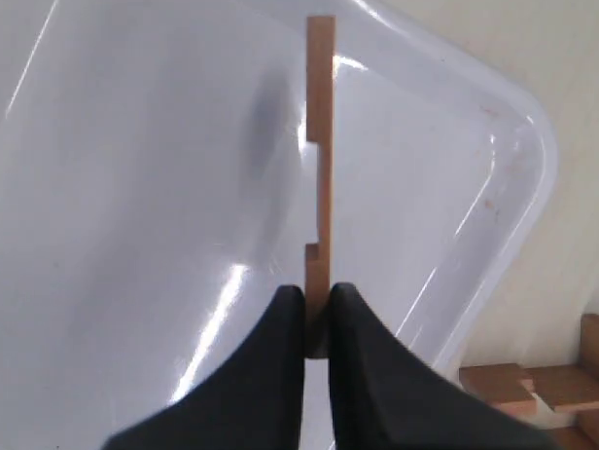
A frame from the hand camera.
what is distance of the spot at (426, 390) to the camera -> About 3 inches from the camera.
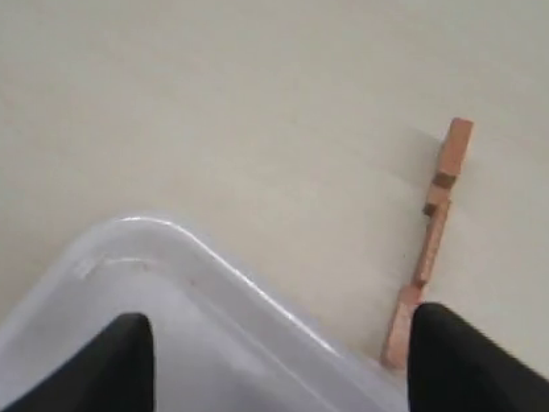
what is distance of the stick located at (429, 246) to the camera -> About 8 inches from the camera.
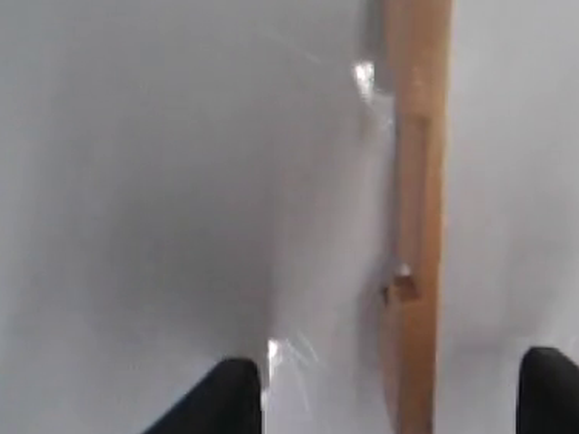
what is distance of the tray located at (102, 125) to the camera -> About 5 inches from the camera.
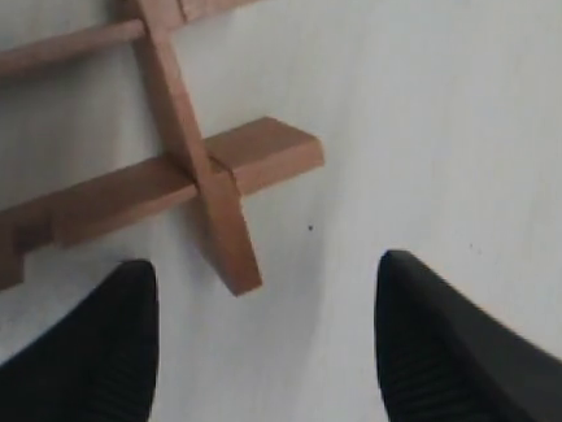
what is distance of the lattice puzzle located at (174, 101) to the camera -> About 4 inches from the camera.
